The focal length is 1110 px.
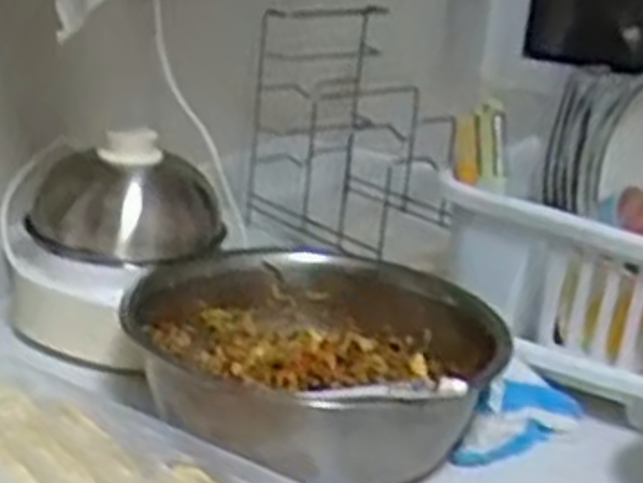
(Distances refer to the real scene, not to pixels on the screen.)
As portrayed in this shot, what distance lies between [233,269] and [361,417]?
24.9 centimetres

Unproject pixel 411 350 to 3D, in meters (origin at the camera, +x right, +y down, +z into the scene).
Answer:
(0.070, 0.085, 0.872)

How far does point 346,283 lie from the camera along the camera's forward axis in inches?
35.38

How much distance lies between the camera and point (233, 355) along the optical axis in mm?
859

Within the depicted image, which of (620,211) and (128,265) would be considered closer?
(128,265)

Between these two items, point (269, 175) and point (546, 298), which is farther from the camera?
point (269, 175)

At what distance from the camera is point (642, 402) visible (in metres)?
0.859

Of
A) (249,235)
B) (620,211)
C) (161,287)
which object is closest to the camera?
(161,287)

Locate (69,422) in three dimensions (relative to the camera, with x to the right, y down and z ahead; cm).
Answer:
(-16.5, 11.9, 71.8)

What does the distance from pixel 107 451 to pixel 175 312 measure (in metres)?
0.164

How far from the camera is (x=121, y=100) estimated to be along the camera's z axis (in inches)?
45.03

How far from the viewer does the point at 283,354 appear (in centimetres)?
82.1

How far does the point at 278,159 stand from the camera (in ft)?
4.098

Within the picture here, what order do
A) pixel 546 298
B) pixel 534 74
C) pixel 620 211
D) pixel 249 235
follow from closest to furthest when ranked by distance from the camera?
pixel 546 298, pixel 620 211, pixel 249 235, pixel 534 74

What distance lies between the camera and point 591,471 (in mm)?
828

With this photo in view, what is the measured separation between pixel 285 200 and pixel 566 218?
47.0 centimetres

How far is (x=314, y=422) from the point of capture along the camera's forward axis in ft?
2.197

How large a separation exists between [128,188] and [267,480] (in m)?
0.275

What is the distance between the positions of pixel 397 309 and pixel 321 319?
0.062m

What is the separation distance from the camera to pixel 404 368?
2.776 feet

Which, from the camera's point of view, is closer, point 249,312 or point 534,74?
point 249,312

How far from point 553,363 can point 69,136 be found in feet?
1.737

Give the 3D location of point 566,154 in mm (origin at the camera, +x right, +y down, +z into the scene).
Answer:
(255, -91, 1179)
